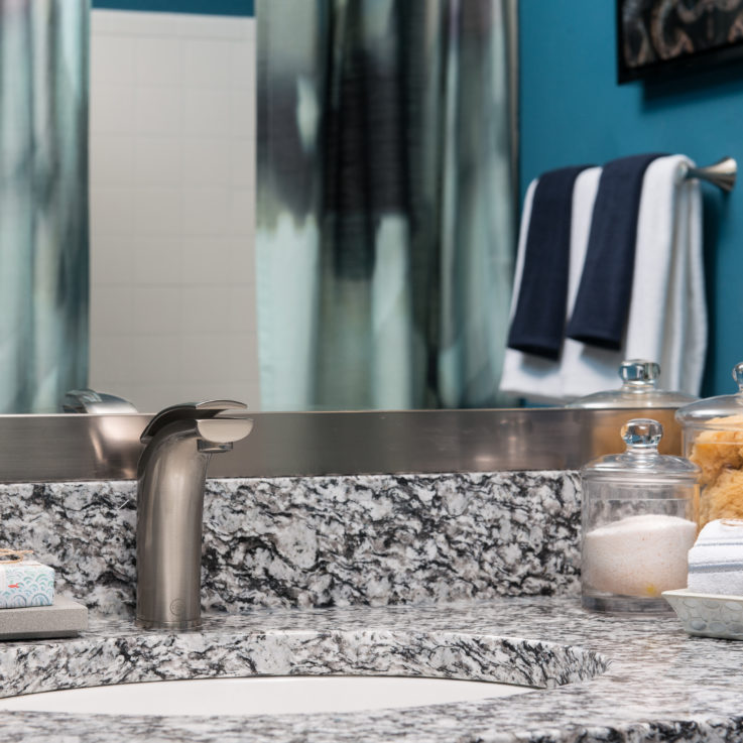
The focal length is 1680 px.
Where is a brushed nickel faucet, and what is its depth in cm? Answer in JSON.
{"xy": [178, 507], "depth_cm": 135.3}
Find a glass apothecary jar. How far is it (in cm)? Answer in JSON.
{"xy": [637, 523], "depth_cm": 144.5}
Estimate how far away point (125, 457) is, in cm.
143.2
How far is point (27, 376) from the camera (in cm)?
148.2
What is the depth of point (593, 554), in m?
1.451
